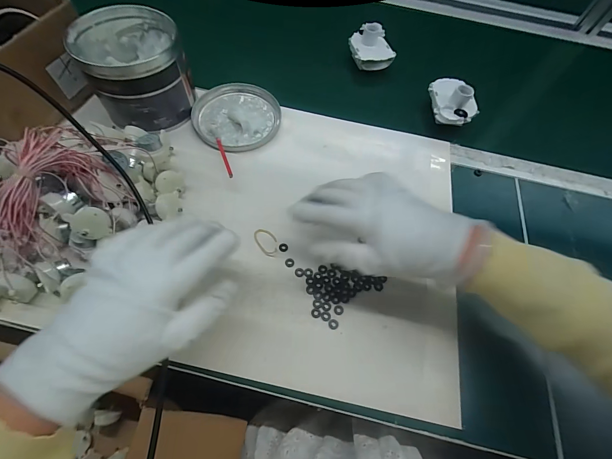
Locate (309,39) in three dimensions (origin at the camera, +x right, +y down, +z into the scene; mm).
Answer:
(6, -334, 503)

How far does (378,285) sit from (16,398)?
0.306 metres

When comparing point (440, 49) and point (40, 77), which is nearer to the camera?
point (40, 77)

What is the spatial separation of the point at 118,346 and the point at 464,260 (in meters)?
0.264

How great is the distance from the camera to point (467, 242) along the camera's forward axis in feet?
0.770

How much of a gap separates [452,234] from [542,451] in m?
0.235

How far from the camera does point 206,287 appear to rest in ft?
0.774

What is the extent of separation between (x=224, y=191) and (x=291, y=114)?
0.530ft

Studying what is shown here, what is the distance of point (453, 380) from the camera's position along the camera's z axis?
29.1cm

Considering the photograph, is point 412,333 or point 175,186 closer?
point 412,333

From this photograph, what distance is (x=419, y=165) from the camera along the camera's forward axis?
0.423 meters

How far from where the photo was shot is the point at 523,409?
29.1 centimetres

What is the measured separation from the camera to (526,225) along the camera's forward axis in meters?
0.383

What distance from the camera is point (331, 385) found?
0.928 ft

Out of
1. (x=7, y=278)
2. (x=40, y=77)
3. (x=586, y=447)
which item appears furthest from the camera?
(x=586, y=447)

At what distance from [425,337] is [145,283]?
0.912ft

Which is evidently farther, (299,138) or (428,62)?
(428,62)

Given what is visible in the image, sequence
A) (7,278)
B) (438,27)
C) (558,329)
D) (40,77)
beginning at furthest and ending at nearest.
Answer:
1. (438,27)
2. (40,77)
3. (7,278)
4. (558,329)

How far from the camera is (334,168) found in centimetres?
41.5

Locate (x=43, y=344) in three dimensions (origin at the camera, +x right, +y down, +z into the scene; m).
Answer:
(-0.171, 0.074, 0.186)

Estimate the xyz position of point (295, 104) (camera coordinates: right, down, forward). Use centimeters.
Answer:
(-2.1, -24.1, 55.0)

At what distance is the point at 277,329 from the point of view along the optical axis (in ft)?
0.989

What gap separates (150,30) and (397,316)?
504mm
